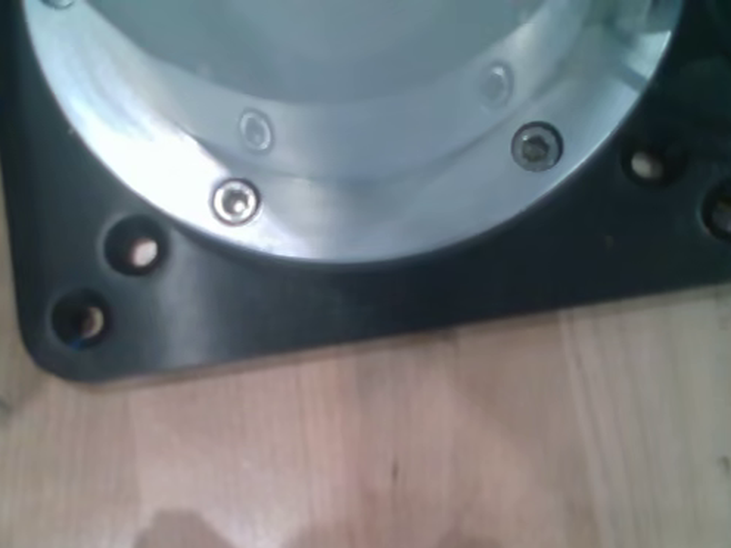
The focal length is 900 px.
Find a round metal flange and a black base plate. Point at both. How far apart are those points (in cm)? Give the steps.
Round metal flange: pixel (375, 118), depth ≈ 10.9 cm
Black base plate: pixel (610, 236), depth ≈ 16.1 cm
Offset in the image plane ≈ 4.5 cm
Depth offset = 16.1 − 10.9 = 5.2 cm
Straight-line distance = √(offset in the image plane² + depth offset²) = √(4.5² + 5.2²) = 6.9 cm
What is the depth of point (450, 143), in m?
0.121
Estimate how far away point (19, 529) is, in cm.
17.5
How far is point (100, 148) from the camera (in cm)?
16.1
